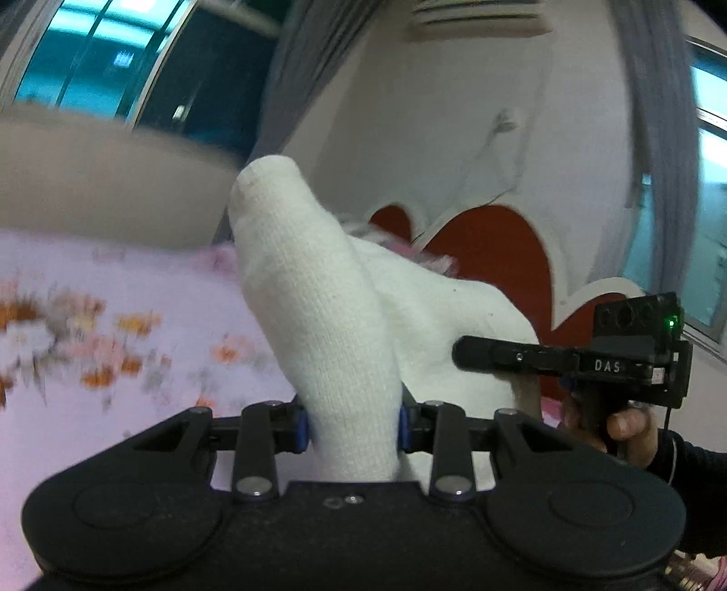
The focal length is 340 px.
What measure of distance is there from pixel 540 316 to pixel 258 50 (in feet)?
6.655

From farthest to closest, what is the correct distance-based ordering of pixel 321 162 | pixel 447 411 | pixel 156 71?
1. pixel 321 162
2. pixel 156 71
3. pixel 447 411

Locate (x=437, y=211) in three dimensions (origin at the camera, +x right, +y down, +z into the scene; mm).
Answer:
(354, -410, 1409)

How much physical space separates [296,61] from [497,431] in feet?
6.946

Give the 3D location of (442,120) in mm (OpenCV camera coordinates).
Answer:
(418, -901, 1425)

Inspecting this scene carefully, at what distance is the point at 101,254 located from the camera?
0.771m

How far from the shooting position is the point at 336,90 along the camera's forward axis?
74.81 inches

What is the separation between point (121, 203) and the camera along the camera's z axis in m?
1.371

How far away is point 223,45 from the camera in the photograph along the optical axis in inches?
53.97

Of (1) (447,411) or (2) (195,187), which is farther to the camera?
(2) (195,187)

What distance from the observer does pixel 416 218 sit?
1.435m

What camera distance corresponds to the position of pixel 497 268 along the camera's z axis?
114.8 cm

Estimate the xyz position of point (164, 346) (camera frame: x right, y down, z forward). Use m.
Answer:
(-0.335, 0.072, 0.511)

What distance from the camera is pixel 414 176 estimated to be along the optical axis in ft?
4.977

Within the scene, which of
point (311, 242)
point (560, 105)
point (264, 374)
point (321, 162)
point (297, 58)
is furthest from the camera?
point (321, 162)

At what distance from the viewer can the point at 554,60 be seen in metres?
1.003

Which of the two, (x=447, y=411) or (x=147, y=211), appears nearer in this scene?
(x=447, y=411)

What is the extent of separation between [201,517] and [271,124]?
1997mm

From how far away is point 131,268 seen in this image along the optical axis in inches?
30.35

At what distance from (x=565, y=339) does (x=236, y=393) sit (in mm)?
1004

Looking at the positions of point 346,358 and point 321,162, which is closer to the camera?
point 346,358

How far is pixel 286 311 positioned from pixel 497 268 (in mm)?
1173

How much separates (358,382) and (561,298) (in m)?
1.110
